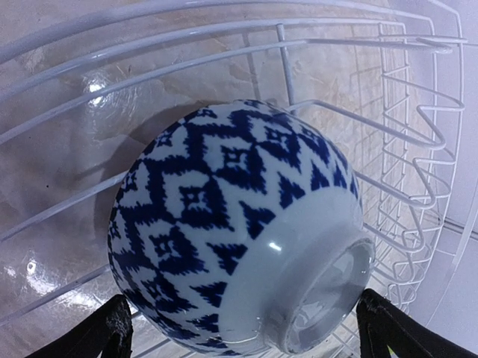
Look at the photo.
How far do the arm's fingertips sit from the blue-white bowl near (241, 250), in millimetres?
42 millimetres.
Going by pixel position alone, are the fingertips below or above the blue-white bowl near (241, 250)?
Below.
